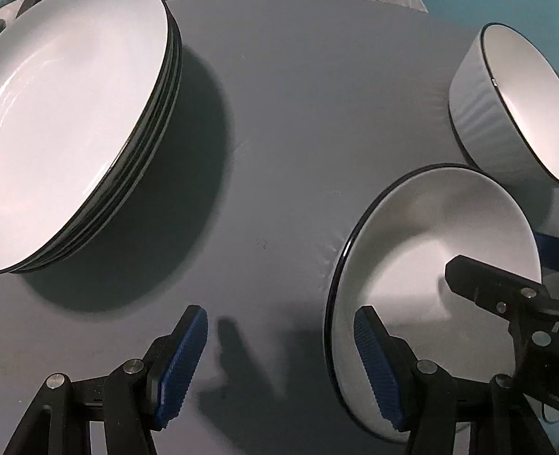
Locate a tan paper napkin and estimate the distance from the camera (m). Not in this picture
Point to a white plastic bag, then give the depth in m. No white plastic bag in this image
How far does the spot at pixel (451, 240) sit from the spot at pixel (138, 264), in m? 0.152
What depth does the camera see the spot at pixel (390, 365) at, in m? 0.069
